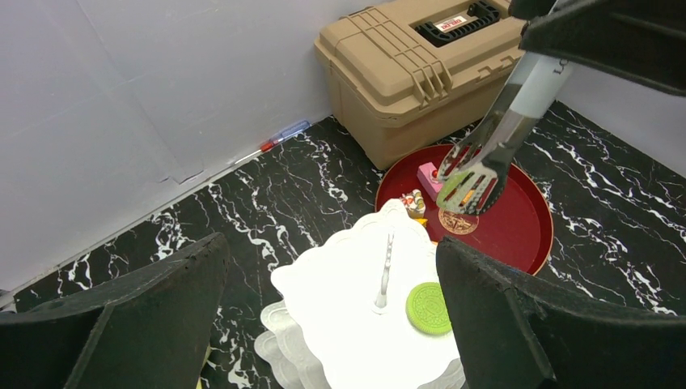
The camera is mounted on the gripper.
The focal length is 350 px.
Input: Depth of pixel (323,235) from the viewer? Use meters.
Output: 0.629 m.
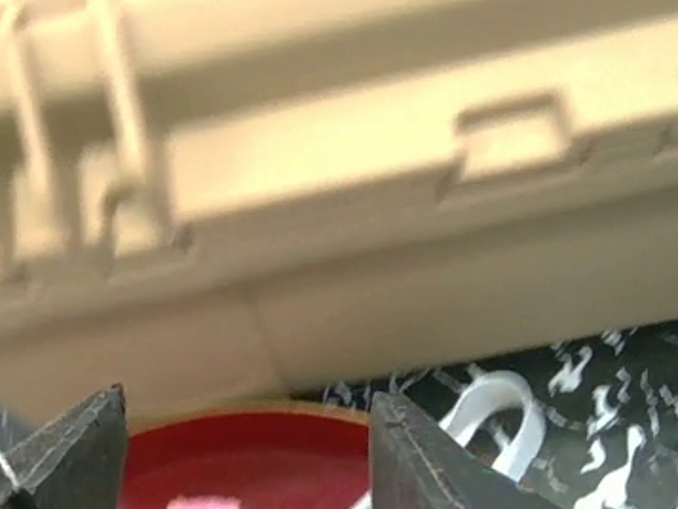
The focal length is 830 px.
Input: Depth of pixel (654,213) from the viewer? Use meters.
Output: 0.255 m.
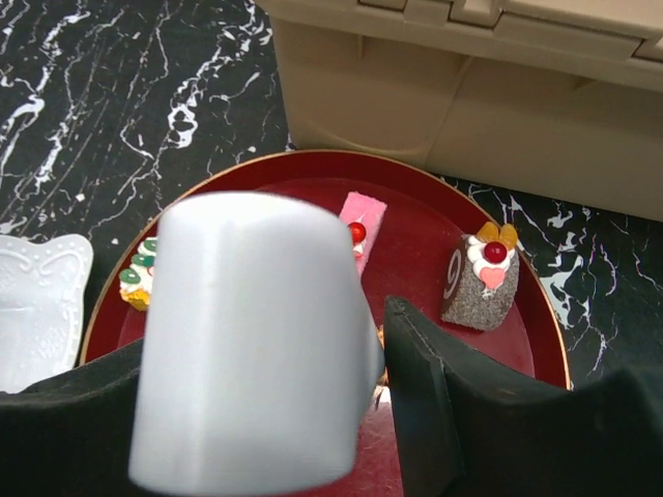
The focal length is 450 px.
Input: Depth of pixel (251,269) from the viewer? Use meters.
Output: 0.079 m.
